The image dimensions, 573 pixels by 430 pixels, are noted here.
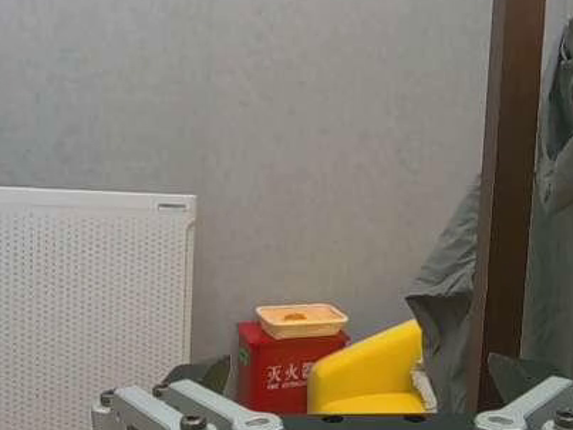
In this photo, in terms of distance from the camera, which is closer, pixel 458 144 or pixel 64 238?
pixel 64 238

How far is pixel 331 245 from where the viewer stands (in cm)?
210.2

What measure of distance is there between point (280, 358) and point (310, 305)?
26.5cm

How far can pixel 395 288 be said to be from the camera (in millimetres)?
2184

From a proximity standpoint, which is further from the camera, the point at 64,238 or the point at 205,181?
the point at 205,181

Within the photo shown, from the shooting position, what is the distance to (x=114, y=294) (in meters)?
1.529

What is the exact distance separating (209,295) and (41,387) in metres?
0.629

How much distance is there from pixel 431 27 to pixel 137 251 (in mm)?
1411

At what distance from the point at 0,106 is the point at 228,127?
681 mm

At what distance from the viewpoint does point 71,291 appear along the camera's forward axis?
149.2 cm

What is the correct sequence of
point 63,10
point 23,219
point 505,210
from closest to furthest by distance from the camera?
point 505,210
point 23,219
point 63,10

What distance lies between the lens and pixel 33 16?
174.8cm

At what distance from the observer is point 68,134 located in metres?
1.800

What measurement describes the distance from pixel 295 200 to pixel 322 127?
282 millimetres

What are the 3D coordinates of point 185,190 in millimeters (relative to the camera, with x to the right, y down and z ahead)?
(-331, -80, 1910)

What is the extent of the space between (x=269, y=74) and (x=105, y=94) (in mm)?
542

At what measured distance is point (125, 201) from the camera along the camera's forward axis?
1470 millimetres

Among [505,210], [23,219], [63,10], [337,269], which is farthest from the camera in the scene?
[337,269]

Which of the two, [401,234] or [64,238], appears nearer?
[64,238]

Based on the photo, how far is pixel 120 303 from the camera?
1535 mm

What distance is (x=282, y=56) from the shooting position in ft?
6.536

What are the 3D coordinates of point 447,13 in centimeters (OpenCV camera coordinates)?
(63.1, -78.6, 217.8)

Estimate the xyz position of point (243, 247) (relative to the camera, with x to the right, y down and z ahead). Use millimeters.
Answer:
(-146, 115, 1998)
